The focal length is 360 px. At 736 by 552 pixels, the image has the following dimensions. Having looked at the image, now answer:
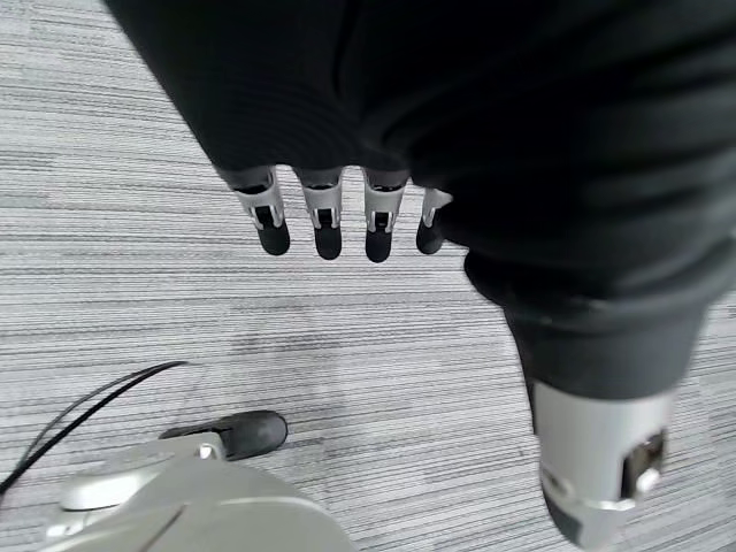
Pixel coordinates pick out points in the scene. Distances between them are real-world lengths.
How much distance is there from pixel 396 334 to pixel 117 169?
550 millimetres

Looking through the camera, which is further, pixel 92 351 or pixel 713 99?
pixel 92 351

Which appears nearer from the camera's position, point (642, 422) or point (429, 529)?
point (642, 422)

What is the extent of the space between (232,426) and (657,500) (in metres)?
0.887

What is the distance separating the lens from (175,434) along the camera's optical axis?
536 mm

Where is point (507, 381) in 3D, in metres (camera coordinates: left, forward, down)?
(-0.265, 0.715, 0.169)

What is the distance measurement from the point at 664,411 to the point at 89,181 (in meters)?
0.759

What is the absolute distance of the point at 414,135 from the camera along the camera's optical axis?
0.060 metres

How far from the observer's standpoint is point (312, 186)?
0.435ft

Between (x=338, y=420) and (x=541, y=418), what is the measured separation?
0.590m

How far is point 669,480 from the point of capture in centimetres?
78.8

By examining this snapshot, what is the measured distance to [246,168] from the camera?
95 mm

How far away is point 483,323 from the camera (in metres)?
0.726

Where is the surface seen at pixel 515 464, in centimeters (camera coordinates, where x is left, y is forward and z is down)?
(-26.8, 68.4, 32.0)

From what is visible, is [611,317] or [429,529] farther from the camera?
[429,529]

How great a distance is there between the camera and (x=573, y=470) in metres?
0.068

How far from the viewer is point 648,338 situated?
0.037 meters

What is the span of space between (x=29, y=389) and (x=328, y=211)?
60.0cm

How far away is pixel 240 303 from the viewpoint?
0.605 m

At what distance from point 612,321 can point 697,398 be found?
1.150 meters

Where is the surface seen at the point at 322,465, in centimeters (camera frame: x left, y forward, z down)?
(8.5, 58.4, 27.5)

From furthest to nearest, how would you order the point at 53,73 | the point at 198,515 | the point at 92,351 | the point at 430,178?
the point at 53,73
the point at 92,351
the point at 198,515
the point at 430,178

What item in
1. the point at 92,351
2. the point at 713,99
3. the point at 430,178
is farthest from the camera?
the point at 92,351
